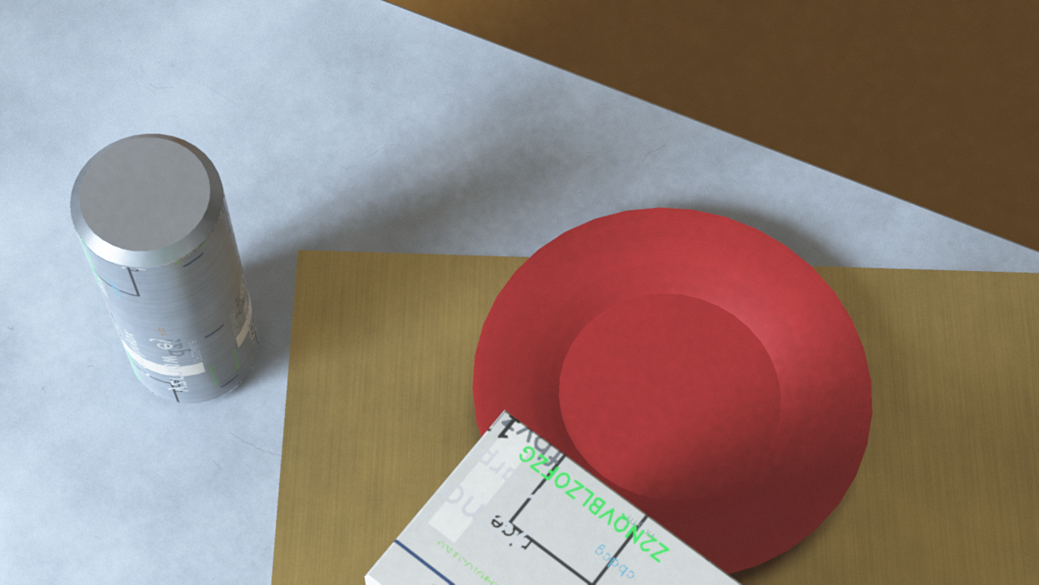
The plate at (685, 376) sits 74 cm from the camera.
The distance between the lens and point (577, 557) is 53 cm.
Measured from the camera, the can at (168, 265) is 62 cm away.
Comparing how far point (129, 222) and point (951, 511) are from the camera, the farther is point (951, 511).
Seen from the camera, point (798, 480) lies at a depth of 72 cm.
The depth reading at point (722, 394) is 74 cm.
